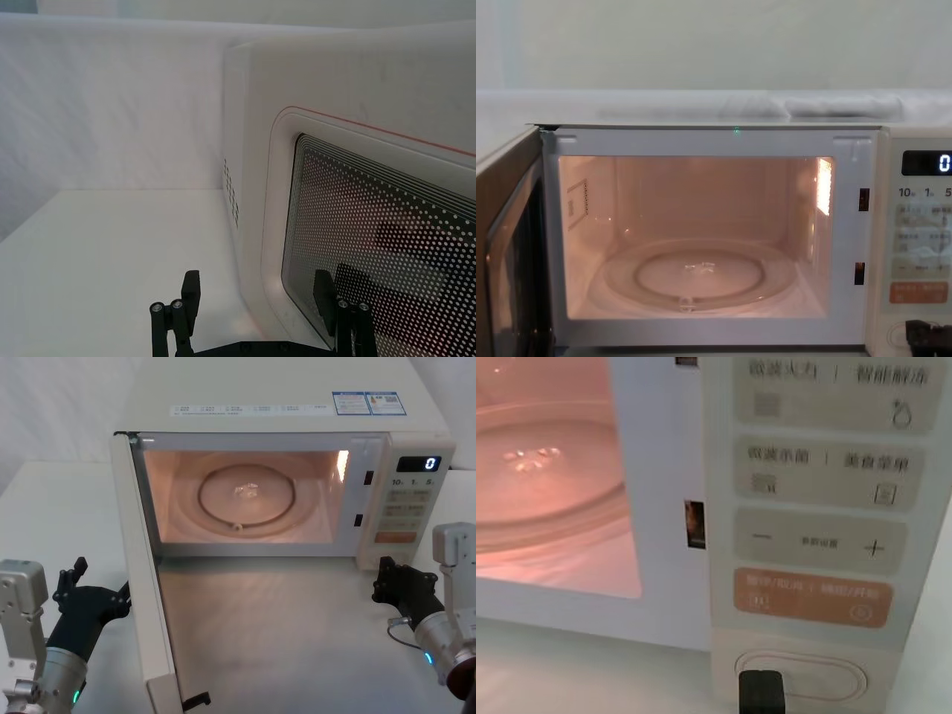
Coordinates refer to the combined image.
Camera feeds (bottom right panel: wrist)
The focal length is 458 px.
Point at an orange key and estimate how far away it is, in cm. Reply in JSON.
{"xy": [813, 598], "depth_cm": 17.0}
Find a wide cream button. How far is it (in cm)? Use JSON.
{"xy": [825, 679], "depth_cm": 19.4}
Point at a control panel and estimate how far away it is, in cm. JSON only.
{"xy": [825, 477], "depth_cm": 14.2}
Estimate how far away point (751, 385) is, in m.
0.130
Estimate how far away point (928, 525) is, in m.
0.145
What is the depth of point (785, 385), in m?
0.129
